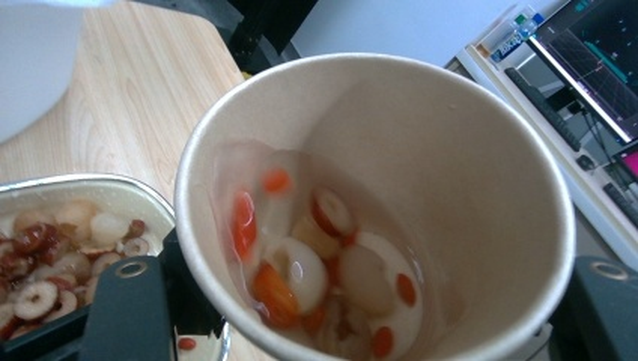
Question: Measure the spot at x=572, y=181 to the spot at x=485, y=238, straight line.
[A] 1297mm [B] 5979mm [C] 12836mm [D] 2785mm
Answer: A

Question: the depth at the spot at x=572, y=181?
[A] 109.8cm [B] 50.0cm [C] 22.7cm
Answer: A

